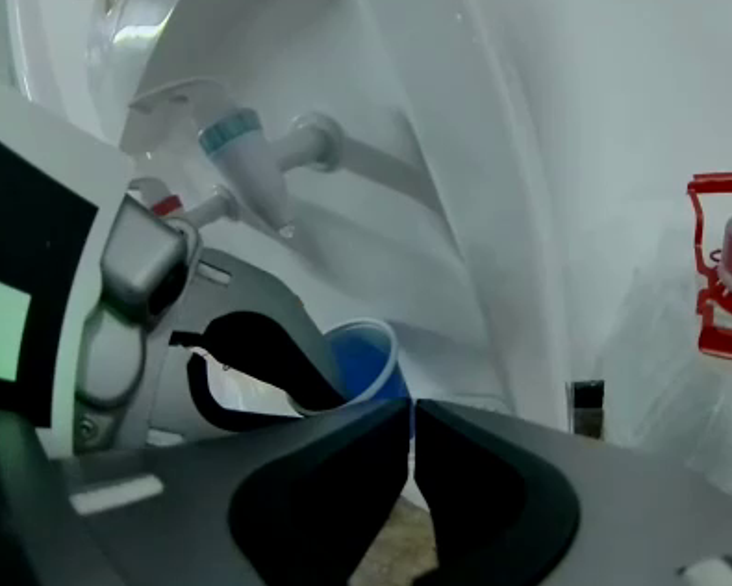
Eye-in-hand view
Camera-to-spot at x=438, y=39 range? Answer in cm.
7

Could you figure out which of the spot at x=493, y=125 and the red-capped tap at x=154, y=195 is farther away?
red-capped tap at x=154, y=195

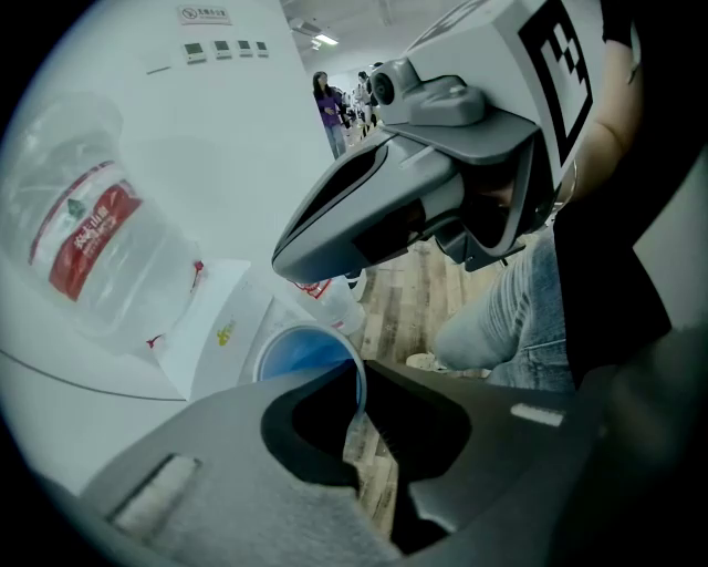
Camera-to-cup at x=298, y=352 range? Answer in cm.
11

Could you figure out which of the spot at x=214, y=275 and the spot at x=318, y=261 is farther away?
spot at x=214, y=275

